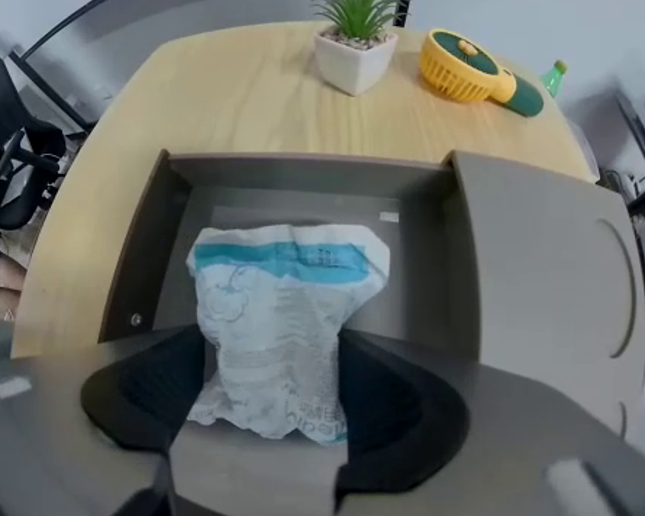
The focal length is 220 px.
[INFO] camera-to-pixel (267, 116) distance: 15.3 centimetres.
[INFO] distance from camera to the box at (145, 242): 9.7 centimetres.
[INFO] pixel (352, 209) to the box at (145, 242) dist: 12.3 centimetres.
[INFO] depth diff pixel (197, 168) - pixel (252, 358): 3.2 centimetres.
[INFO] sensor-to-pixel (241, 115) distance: 15.4 centimetres.
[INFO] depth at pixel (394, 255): 12.5 centimetres.
